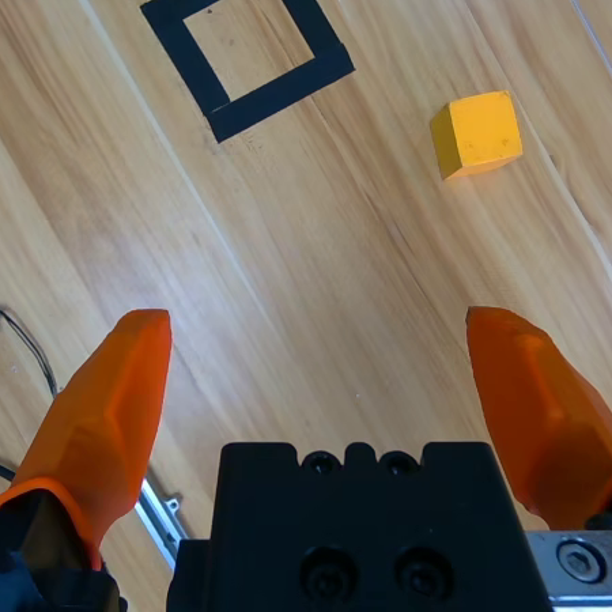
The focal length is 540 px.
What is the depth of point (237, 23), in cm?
34.3
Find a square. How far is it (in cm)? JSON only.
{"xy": [231, 116], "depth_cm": 34.4}
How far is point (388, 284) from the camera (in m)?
0.350
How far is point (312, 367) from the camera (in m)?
0.348
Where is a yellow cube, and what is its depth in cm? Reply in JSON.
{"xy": [476, 132], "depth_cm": 31.3}
